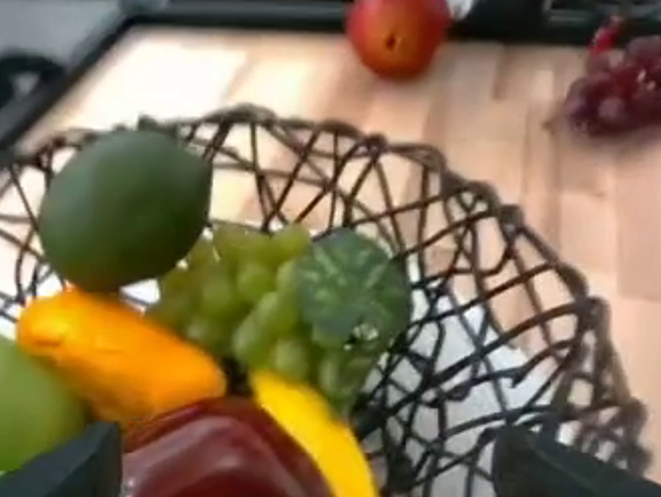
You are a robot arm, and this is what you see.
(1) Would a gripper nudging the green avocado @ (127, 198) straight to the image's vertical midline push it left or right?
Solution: right
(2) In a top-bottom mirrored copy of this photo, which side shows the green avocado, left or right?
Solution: left
